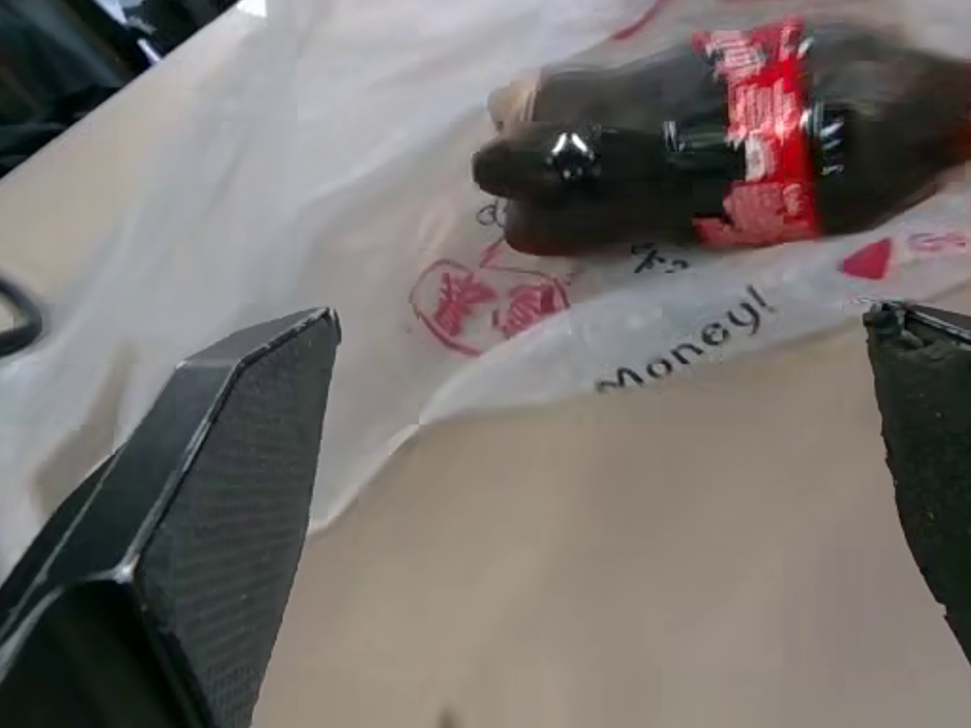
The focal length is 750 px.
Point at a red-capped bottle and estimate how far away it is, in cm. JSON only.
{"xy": [782, 131], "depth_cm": 16.8}
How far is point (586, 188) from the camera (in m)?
0.191
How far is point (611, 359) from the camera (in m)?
0.190
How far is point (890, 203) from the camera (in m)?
0.169
